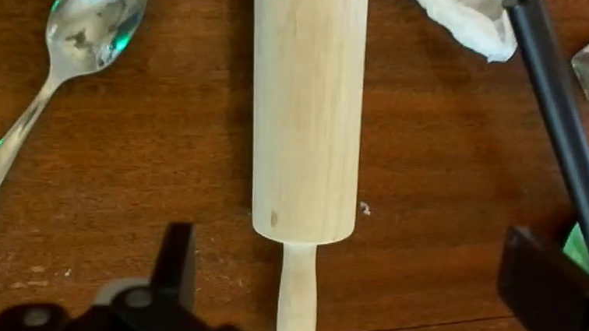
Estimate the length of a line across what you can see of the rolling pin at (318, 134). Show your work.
Actual span ≈ 5.5 cm
Opposite edges: (252, 134), (359, 135)
Span in the image = √((359 − 252)² + (135 − 134)²) = 107 px
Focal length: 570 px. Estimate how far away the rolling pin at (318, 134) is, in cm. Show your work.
Depth = focal length × actual span ÷ span in the image = 570 × 5.5 ÷ 107 = 29.3 cm
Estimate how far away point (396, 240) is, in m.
0.38
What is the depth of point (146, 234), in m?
0.33
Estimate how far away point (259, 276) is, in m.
0.36
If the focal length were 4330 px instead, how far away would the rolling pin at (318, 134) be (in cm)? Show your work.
Depth = focal length × actual span ÷ span in the image = 4330 × 5.5 ÷ 107 = 222.6 cm
